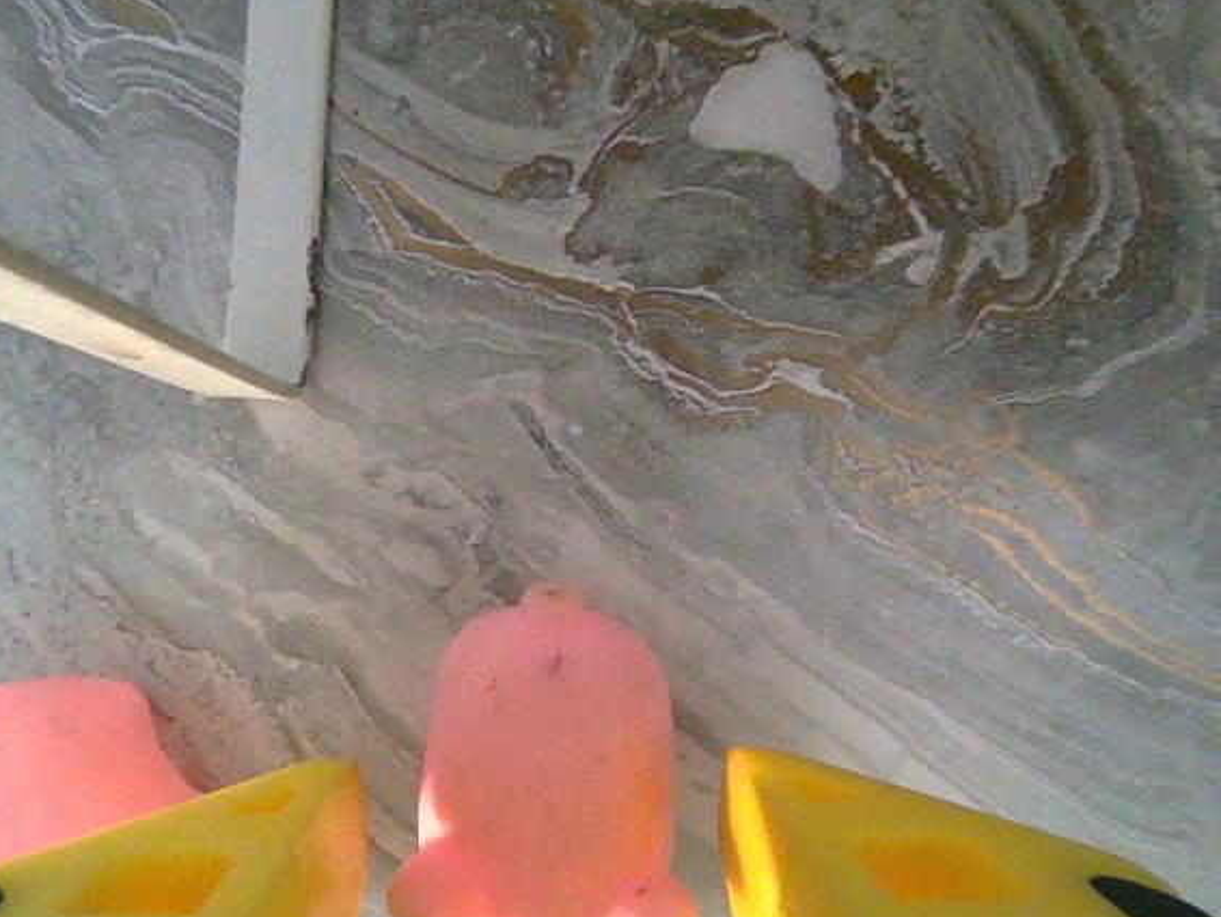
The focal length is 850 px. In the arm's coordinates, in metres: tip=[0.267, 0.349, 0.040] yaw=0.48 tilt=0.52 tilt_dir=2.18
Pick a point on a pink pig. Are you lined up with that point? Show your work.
Pink pig: at (546, 799)
Going straight down, the gripper lands at: (543, 794)
Error right in the image ≈ 0.000 m
Error up in the image ≈ 0.001 m
Image right, in the arm's axes = (cos(yaw), sin(yaw)) = (cos(0.48), sin(0.48)) = (0.887, 0.462)
Image up, in the arm's axes = (-sin(yaw), cos(yaw)) = (-0.462, 0.887)
Move = error right · image right + error up · image up = 0.000 · (0.887, 0.462) + 0.001 · (-0.462, 0.887) = (0.000, 0.001) m
New position = tip + move = (0.267, 0.349) + (0.000, 0.001) = (0.267, 0.350) m
Distance to move = √(0.000² + 0.001²) = 0.001 m
Lined up (within 0.02 m)? 0.001 < 0.02, so yes
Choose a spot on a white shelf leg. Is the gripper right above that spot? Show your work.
White shelf leg: at (283, 152)
Going straight down, the gripper lands at: (543, 794)
Error right in the image ≈ -0.036 m
Error up in the image ≈ 0.083 m
Image right, in the arm's axes = (cos(yaw), sin(yaw)) = (cos(0.48), sin(0.48)) = (0.887, 0.462)
Image up, in the arm's axes = (-sin(yaw), cos(yaw)) = (-0.462, 0.887)
Move = error right · image right + error up · image up = -0.036 · (0.887, 0.462) + 0.083 · (-0.462, 0.887) = (-0.070, 0.057) m
New position = tip + move = (0.267, 0.349) + (-0.070, 0.057) = (0.197, 0.406) m
Distance to move = √((-0.070)² + 0.057²) = 0.090 m
Lined up (within 0.02 m)? 0.090 ≥ 0.02, so no
